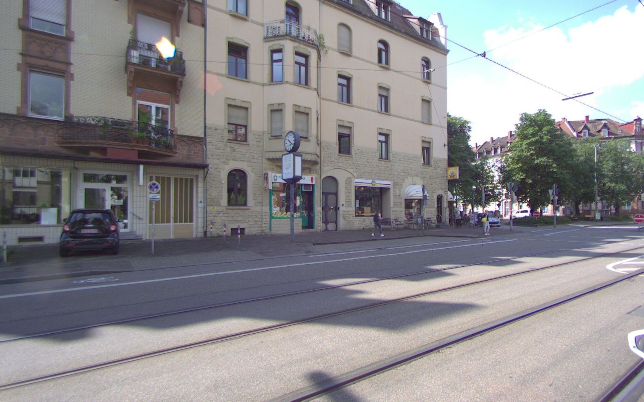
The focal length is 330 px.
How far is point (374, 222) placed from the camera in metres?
19.8

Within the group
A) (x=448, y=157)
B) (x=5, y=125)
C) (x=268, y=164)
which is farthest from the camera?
(x=448, y=157)

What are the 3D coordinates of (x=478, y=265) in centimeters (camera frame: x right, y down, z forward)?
(409, 158, 877)

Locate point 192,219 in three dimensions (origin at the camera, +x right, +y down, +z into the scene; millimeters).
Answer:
(-6950, 814, 17337)

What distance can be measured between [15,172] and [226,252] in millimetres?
12551

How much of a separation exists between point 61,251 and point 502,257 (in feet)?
46.1

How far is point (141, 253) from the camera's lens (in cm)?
1150

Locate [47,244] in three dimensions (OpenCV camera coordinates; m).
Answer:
(-10.73, 1.54, 12.77)

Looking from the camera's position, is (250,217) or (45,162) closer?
(45,162)

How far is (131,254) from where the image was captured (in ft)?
36.3

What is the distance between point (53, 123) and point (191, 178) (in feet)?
19.4

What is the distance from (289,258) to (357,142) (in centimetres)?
1432

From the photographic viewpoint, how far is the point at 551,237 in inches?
703

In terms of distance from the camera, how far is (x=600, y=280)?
6.92 meters

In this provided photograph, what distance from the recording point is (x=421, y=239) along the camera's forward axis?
18137 millimetres

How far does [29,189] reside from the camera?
17471 mm

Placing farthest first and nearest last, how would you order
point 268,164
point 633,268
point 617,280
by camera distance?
point 268,164, point 633,268, point 617,280

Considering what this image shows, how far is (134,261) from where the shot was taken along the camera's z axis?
10321 millimetres

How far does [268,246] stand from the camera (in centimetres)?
1405

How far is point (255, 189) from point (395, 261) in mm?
11444

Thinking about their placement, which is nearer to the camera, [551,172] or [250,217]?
[250,217]

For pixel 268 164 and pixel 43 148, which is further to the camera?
pixel 268 164

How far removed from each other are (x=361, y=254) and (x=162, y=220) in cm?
1066
